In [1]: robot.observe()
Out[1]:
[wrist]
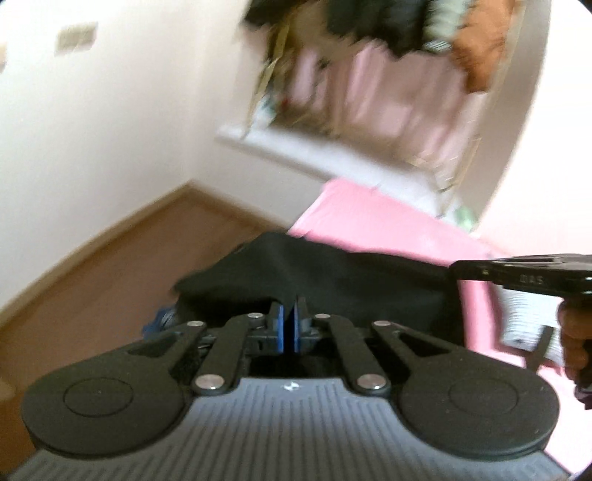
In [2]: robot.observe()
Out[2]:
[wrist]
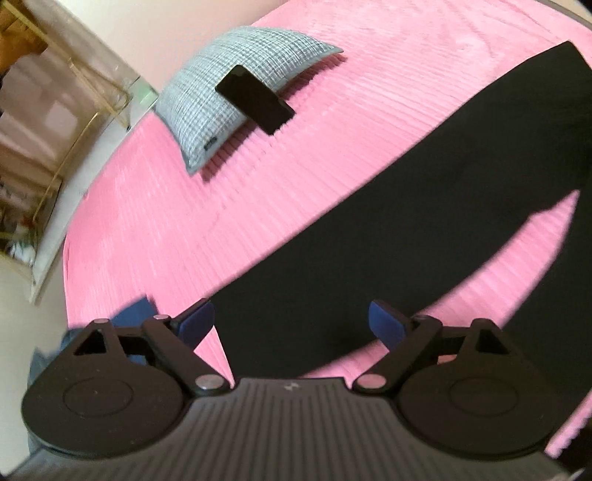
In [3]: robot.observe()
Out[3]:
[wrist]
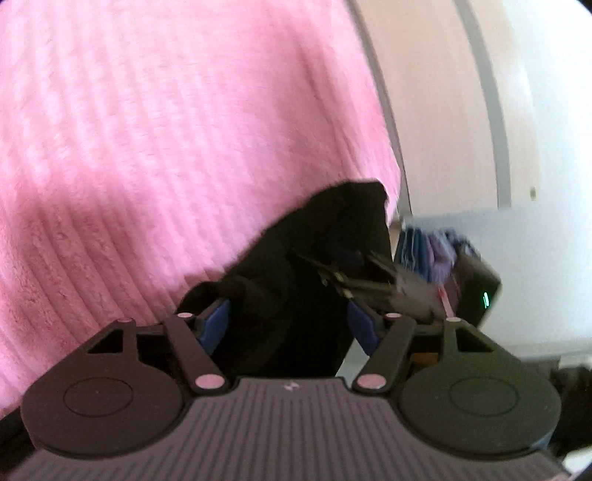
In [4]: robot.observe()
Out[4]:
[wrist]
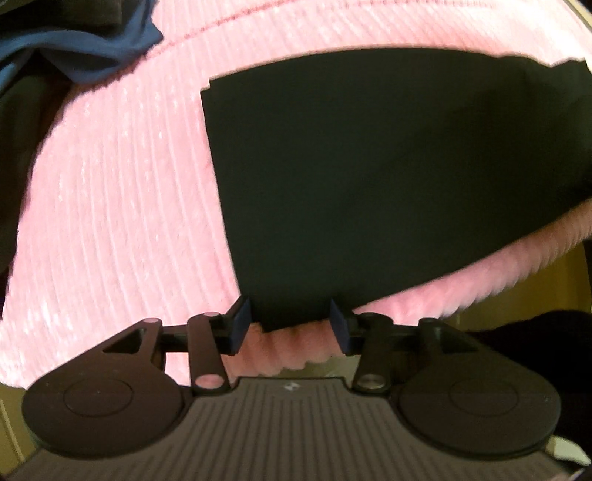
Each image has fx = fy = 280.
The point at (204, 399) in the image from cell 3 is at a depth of 58 mm.
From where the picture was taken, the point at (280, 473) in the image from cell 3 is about 40 mm away.
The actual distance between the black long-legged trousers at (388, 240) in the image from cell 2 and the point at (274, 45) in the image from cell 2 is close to 473 mm.
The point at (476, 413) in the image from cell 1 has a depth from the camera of 46 mm.
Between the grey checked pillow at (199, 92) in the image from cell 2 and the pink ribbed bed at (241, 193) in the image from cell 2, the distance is 254 mm.
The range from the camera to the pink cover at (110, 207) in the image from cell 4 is 211 mm.
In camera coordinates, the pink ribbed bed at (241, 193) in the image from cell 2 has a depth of 509 mm.
